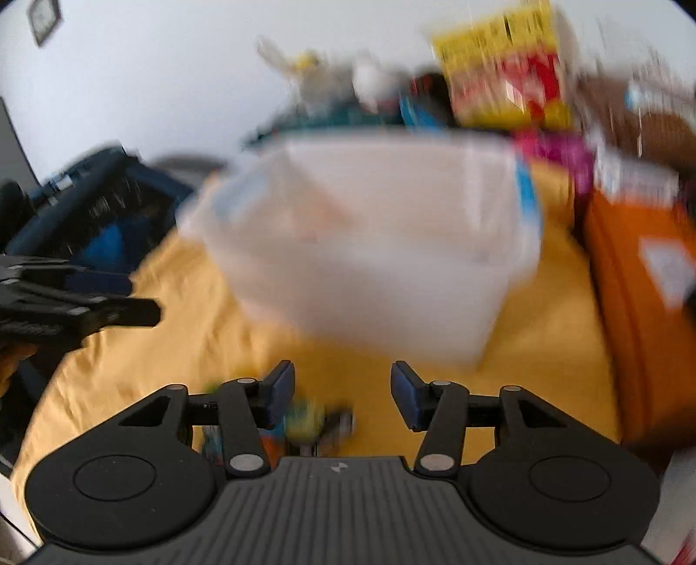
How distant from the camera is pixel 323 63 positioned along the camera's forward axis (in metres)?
0.500

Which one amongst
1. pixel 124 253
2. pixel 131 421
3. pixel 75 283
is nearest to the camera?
pixel 131 421

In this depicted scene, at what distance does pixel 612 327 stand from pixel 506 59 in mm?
417

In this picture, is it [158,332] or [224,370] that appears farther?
[158,332]

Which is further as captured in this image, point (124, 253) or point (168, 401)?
point (124, 253)

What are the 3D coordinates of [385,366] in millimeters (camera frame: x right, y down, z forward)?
(34, 65, 279)

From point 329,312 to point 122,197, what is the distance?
1035mm

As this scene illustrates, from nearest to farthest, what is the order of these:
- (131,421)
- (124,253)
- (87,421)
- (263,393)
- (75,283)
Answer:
(131,421) → (263,393) → (75,283) → (87,421) → (124,253)

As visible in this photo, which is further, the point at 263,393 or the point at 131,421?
the point at 263,393

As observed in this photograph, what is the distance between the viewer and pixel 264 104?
73.7 cm

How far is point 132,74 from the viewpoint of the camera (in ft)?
2.313

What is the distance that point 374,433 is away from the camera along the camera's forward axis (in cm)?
24.0

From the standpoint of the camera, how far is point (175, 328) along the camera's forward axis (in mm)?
350

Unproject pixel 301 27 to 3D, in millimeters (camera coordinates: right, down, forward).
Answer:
(-101, -598, 545)

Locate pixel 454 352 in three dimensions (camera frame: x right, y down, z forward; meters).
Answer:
(0.087, 0.048, 0.249)

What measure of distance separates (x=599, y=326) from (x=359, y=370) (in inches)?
9.93

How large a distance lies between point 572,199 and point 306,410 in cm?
37.4

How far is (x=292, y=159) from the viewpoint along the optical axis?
35.4 centimetres

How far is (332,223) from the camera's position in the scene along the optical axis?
0.398 meters

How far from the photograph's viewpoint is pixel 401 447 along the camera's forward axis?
22.7cm

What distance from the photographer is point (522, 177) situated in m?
0.214

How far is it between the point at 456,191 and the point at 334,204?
5.69 inches

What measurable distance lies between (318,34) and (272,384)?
75.2 centimetres
